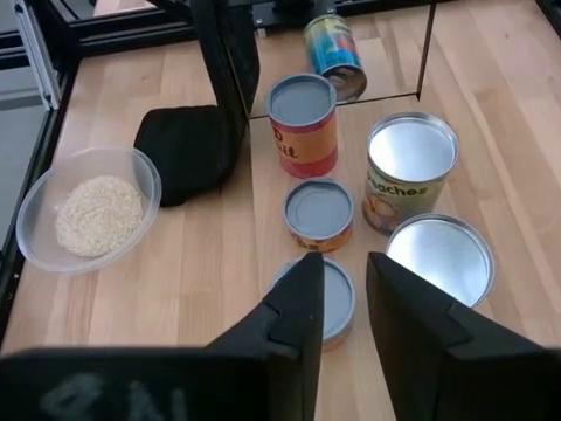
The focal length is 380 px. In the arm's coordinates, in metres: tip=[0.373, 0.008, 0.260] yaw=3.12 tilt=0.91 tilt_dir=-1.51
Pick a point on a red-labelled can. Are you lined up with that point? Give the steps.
Red-labelled can: pixel (300, 101)
Spot straight below the gripper: (350, 378)
Gap right in the picture ≈ -0.033 m
Gap up in the picture ≈ 0.225 m
Picture right, in the arm's axes = (cos(yaw), sin(yaw)) = (cos(3.12), sin(3.12)) = (-1.000, 0.022)
Picture up, in the arm's axes = (-sin(yaw), cos(yaw)) = (-0.022, -1.000)
Move = gap right · picture right + gap up · picture up = -0.033 · (-1.000, 0.022) + 0.225 · (-0.022, -1.000) = (0.028, -0.226) m
Goal = tip + move = (0.373, 0.008) + (0.028, -0.226) = (0.401, -0.218) m
Length of the move = √(0.028² + (-0.226)²) = 0.228 m
Lined up (within 0.02 m)? 0.228 ≥ 0.02, so no
